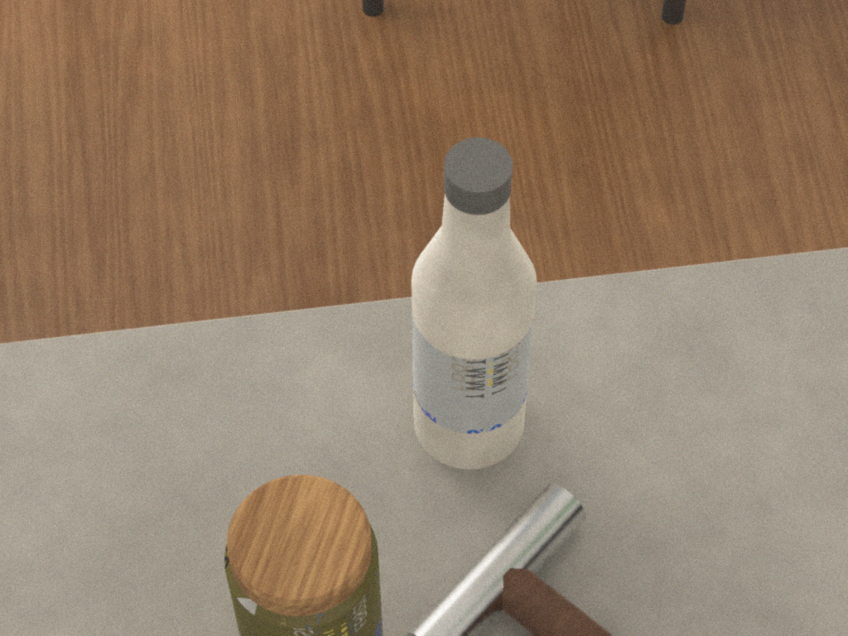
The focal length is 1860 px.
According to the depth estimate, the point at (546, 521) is 95 cm from the camera.
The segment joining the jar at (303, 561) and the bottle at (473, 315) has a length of 15 cm.
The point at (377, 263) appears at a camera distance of 216 cm.
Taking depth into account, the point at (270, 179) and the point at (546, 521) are 133 cm apart.
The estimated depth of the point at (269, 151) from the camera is 225 cm.
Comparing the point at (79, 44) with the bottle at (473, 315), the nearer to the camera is the bottle at (473, 315).
